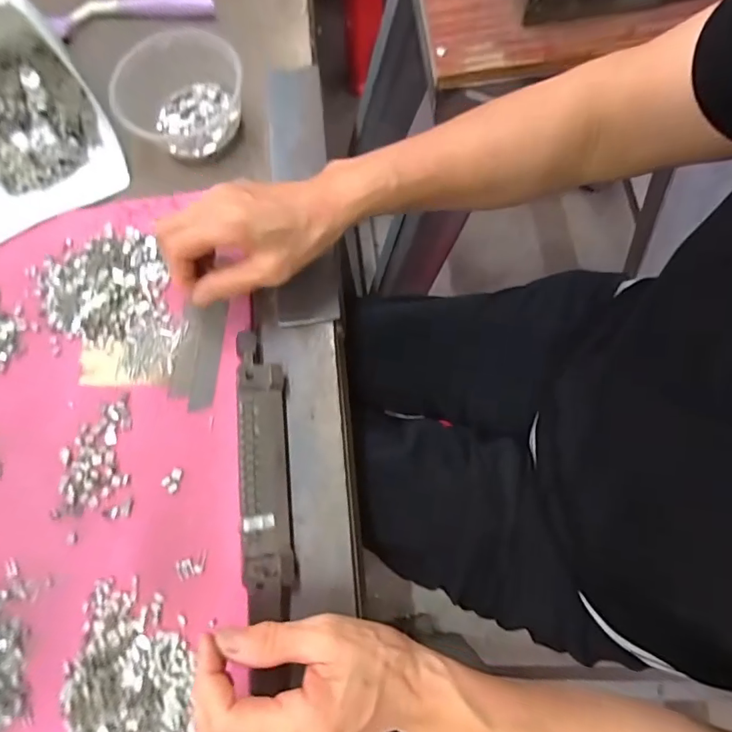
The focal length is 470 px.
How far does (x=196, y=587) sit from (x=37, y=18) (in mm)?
463

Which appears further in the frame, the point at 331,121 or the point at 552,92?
the point at 331,121

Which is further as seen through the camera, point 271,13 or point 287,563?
point 271,13

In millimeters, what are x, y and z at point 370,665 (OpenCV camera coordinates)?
(2, 161, 255)

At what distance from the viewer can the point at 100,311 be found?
0.368 meters

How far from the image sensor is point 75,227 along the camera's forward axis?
39.6 cm

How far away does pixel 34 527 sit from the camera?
0.335m

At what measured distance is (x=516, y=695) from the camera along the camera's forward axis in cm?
27.6

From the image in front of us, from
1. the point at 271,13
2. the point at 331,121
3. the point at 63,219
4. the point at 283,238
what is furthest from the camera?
the point at 331,121

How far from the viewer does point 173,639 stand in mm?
309

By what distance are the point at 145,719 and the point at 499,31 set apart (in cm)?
64.4

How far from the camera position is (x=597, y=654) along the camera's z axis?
0.435m

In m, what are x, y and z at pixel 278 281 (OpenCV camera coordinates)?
(-0.059, -0.057, 0.320)

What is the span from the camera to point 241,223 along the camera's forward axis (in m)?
0.290

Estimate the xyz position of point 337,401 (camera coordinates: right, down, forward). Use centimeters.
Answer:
(-2.1, 2.7, 35.9)

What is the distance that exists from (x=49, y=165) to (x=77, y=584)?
0.341 metres

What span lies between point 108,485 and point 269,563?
0.427 feet

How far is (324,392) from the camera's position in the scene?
361mm

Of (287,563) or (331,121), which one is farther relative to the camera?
(331,121)

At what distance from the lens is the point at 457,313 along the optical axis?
0.503m

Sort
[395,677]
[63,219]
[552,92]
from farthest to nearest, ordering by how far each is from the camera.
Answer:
[63,219] → [552,92] → [395,677]

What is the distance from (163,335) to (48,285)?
0.351ft

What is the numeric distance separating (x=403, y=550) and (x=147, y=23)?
0.570 m
